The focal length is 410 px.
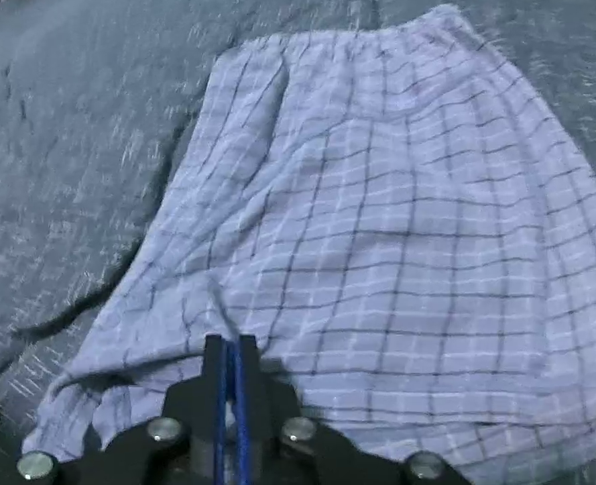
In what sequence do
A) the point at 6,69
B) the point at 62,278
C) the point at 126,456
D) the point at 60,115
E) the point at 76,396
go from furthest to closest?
the point at 6,69
the point at 60,115
the point at 62,278
the point at 76,396
the point at 126,456

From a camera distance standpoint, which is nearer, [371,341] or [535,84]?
[371,341]

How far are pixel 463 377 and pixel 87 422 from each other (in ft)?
0.424

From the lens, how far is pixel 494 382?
0.387ft

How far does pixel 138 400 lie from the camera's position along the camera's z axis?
0.415 feet

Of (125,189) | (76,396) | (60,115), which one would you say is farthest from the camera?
(60,115)

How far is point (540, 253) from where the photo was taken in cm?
13.8

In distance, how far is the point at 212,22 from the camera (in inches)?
12.60

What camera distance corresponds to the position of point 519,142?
0.546 ft

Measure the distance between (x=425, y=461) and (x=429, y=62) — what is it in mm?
191

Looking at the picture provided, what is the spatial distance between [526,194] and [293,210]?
0.099 m

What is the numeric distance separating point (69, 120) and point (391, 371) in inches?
11.45

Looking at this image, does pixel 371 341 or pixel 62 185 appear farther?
pixel 62 185

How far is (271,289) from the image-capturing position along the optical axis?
142 mm

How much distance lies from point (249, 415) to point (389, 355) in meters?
0.058

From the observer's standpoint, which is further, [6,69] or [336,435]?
[6,69]

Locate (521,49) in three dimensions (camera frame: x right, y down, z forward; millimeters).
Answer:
(152, -123, 221)

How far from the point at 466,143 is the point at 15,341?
242 millimetres

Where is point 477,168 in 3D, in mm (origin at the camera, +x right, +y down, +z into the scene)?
(78, -31, 164)

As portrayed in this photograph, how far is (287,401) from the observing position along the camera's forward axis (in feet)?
0.313

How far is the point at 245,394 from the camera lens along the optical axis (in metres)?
0.094

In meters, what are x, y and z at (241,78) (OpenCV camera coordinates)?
(-0.028, -0.087, 0.203)

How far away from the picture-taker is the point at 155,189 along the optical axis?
212 mm
